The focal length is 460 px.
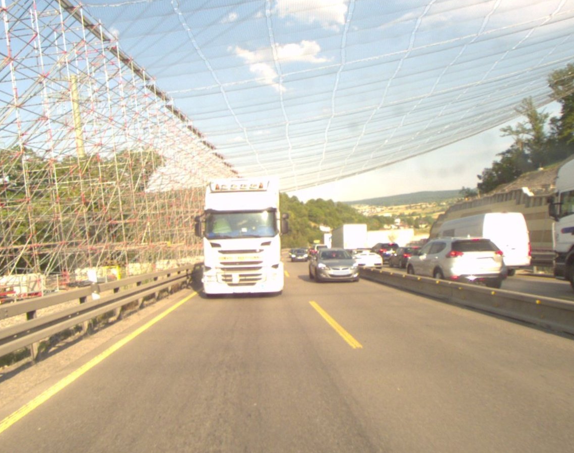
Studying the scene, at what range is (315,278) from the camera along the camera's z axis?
20.0 meters

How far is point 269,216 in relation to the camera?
14703 mm

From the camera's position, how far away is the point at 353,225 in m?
53.9

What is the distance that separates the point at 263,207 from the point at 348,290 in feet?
17.2

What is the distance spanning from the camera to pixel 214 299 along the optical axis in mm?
14644

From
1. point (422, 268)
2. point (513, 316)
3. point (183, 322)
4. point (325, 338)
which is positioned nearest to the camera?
point (325, 338)

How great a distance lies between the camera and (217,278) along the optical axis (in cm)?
1341

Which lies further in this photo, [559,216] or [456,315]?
[559,216]

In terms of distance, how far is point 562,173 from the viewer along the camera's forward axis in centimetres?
1382

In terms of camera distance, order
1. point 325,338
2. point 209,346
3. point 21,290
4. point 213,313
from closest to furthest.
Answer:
1. point 209,346
2. point 325,338
3. point 213,313
4. point 21,290

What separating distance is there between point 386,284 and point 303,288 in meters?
3.18

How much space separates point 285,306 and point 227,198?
12.2 ft

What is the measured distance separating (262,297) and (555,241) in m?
8.82

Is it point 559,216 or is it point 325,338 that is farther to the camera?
point 559,216

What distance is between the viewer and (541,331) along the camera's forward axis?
793cm

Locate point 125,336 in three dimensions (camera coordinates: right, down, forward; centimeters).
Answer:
(-321, 217, 869)

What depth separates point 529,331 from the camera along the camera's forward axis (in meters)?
8.38

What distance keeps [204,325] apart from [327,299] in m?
5.21

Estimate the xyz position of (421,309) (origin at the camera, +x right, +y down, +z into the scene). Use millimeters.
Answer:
(3246, 2068, 11481)

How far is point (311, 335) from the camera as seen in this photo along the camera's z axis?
27.6ft

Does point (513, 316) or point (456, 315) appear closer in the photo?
point (513, 316)

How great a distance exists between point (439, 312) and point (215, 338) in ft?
17.7

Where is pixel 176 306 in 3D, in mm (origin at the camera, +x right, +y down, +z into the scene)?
(-3326, 2366, 13196)
